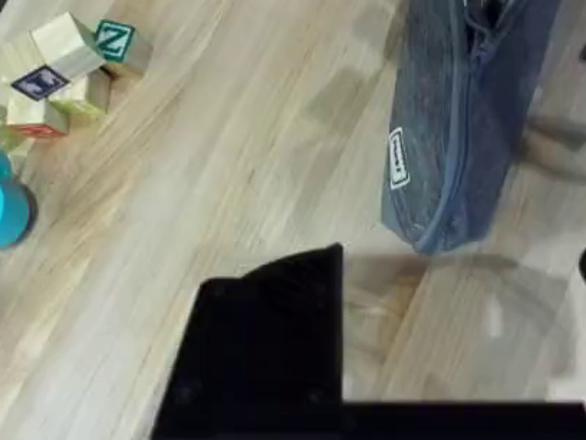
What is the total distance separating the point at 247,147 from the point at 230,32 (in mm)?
96

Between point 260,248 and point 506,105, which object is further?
point 260,248

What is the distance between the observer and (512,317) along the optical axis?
0.345m

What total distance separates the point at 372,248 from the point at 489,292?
86mm

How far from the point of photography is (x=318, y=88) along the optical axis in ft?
1.307

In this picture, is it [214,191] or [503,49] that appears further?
[214,191]

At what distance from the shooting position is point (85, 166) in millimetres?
423

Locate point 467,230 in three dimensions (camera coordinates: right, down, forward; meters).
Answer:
(0.112, 0.007, 0.325)

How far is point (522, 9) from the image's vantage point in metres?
0.298

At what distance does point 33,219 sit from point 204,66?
0.176m

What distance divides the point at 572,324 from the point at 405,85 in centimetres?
19.5

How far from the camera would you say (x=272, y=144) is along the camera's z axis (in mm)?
398

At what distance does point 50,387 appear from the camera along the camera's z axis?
0.397m

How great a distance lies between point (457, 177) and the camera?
29.0 centimetres

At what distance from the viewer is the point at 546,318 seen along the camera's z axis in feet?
1.117

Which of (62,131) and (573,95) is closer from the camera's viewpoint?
(573,95)

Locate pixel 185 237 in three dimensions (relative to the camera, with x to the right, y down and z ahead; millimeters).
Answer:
(-78, 13, 398)

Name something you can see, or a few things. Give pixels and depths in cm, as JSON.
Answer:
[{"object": "bag", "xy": [456, 112], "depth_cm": 28.3}]
